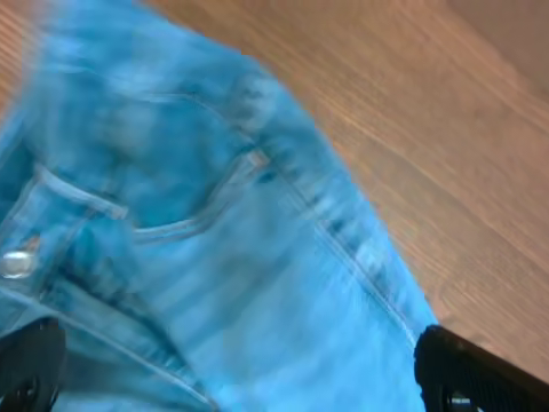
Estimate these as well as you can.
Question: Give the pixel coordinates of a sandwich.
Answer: I can't tell, because I don't see any sandwich.

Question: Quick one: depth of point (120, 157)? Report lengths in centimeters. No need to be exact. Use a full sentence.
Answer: Point (120, 157) appears at a camera distance of 25 centimetres.

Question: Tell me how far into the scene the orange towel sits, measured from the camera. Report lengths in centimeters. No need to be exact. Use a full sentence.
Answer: The camera can't see the orange towel from here.

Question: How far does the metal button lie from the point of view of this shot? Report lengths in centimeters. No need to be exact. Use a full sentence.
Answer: Measured from the camera, the metal button is 22 centimetres away.

